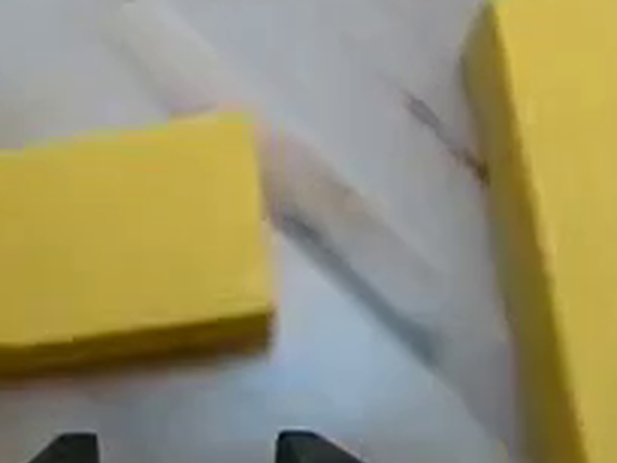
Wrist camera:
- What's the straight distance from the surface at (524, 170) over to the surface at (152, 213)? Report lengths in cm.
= 4.2
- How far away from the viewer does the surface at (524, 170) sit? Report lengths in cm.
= 11.8
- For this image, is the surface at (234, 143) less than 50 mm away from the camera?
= no
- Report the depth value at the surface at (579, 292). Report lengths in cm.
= 11.3
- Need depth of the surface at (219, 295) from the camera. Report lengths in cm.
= 11.2
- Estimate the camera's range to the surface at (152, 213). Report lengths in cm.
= 11.4
